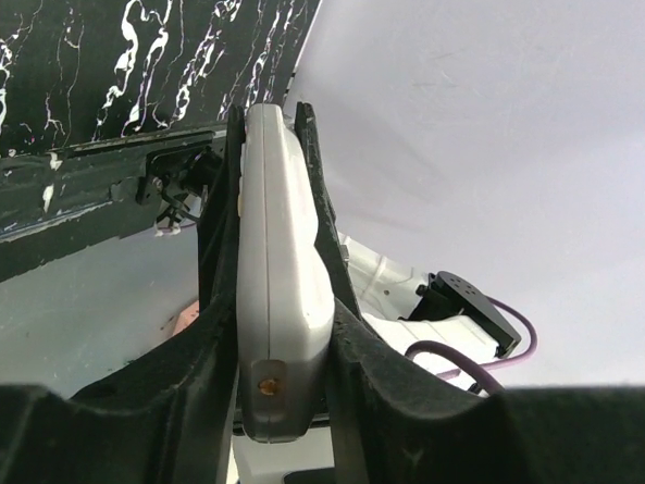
From where this photo was taken, how far away is the spot at pixel (343, 180)? Answer in a sentence.
It's roughly 85.8 centimetres from the lens.
Of the spot at pixel (140, 396) and the spot at pixel (598, 143), which is a longer way from the camera? Answer in a sentence.
The spot at pixel (598, 143) is farther.
please estimate depth for the spot at pixel (147, 312)
Answer in a sentence.
It's roughly 74.8 centimetres from the lens.
Estimate the camera's range to the spot at pixel (232, 5). Tell me briefly.
Somewhere near 51.6 centimetres.
